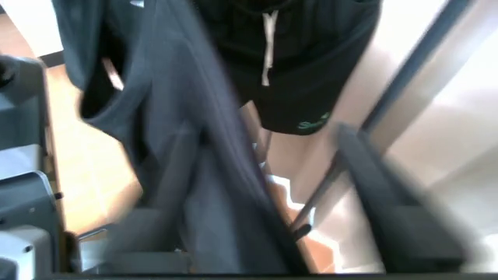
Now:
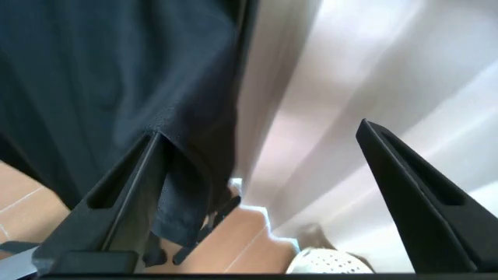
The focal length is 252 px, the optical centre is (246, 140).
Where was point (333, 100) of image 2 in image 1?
[453, 148]
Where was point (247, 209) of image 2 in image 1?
[313, 237]
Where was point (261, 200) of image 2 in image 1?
[331, 231]
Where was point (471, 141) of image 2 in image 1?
out of view
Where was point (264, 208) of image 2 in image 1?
[333, 241]
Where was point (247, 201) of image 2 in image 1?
[315, 229]
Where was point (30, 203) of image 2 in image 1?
[125, 192]
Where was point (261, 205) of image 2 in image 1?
[329, 237]
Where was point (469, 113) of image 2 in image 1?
out of view
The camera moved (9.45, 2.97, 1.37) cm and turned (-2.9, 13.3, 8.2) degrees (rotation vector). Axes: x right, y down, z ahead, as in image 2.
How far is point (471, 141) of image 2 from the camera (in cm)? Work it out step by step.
Same point in image 1: out of view, so can't triangulate
Depth by eye ≈ 39.9 cm
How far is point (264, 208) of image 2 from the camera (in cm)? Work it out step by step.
Same point in image 1: (333, 241)
Lens distortion: small
Corrected for the turn = (333, 241) rotated by (2.9, -13.3, -8.2) degrees = (282, 213)
Parallax in x = 282 - 264 = 18 px
Pixels from centre = 282 - 246 = 36 px
Depth = (focal length · move right - pixels from centre · move ahead) / parallax = (252 · 9.45 - 36 · 1.37) / 18 = (2381.4 - 49.32) / 18 = 2332.08 / 18 = 129.6 cm
